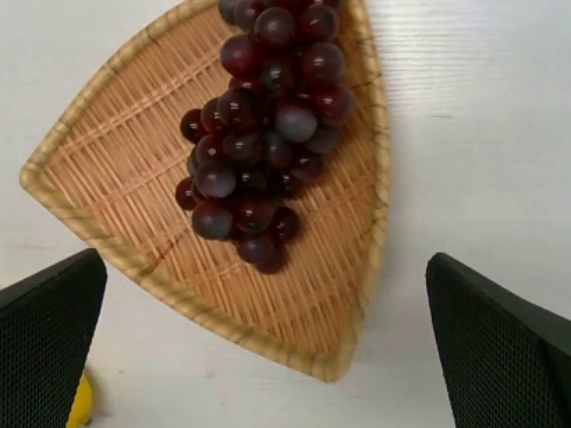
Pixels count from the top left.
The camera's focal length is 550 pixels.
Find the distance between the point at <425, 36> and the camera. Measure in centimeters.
Roughly 31.1 centimeters.
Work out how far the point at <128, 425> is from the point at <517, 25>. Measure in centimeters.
Around 35.7 centimeters.
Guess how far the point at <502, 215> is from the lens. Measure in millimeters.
Somewhere near 316 millimeters.
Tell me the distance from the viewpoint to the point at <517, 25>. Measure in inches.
Its depth is about 11.9 inches.
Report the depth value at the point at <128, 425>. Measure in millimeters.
I'd estimate 381 millimeters.
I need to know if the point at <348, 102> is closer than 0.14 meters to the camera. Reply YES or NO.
NO
